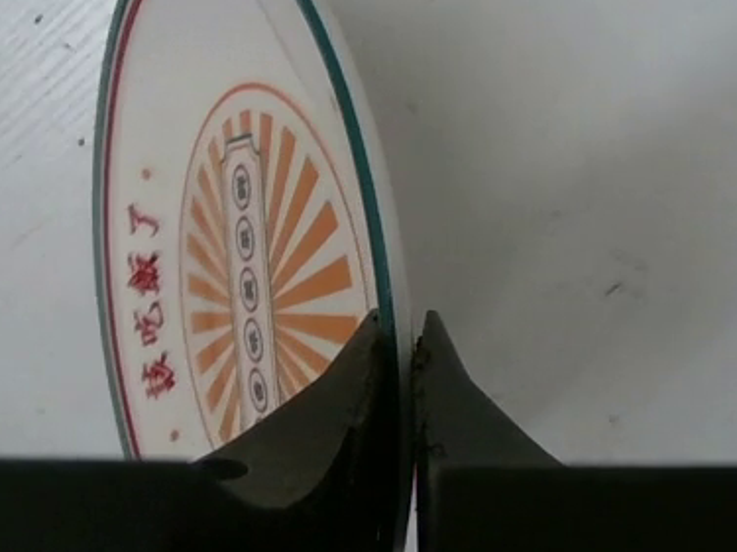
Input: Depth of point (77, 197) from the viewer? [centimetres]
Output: about 28.1 cm
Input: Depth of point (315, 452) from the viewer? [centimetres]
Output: about 8.3 cm
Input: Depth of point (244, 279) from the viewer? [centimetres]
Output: about 22.4 cm
